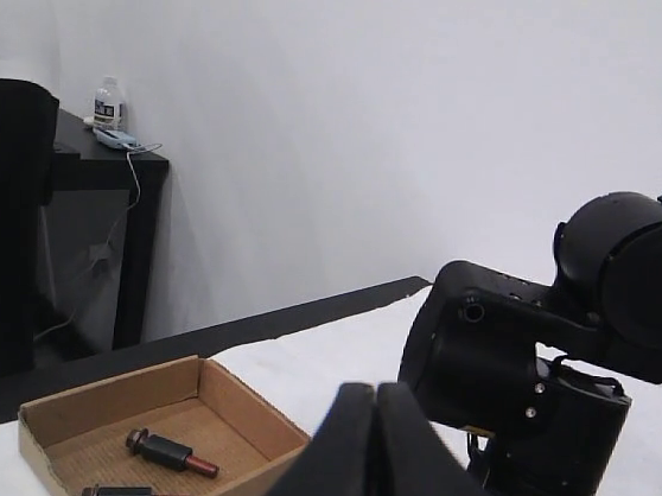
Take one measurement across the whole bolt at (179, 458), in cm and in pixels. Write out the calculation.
Actual span ≈ 7.6 cm
Edge pixels: (127, 436), (216, 474)
Span in the image = sqrt((216 - 127)^2 + (474 - 436)^2) = 97 px
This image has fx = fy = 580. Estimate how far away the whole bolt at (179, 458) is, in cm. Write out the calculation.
Depth = focal length * actual span / span in the image = 580 * 7.6 / 97 = 45.4 cm
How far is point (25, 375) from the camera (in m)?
0.532
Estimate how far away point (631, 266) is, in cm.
25.7
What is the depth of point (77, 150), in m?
1.327
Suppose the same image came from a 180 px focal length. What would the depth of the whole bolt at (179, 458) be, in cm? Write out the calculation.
Depth = focal length * actual span / span in the image = 180 * 7.6 / 97 = 14.1 cm
